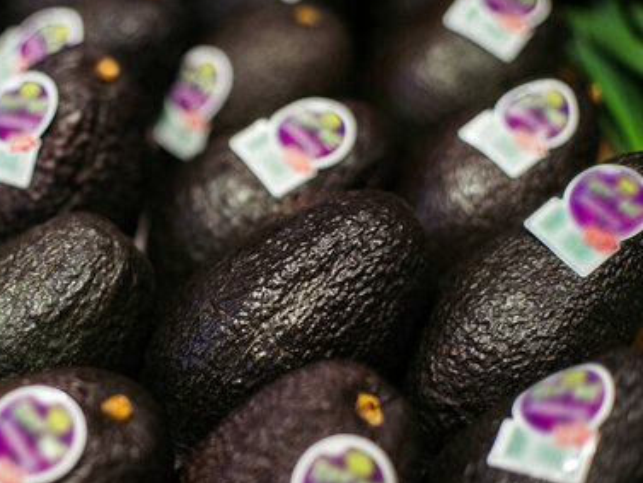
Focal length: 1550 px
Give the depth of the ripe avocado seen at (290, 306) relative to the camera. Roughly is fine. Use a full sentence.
Looking through the camera, the ripe avocado seen at (290, 306) is about 454 millimetres away.
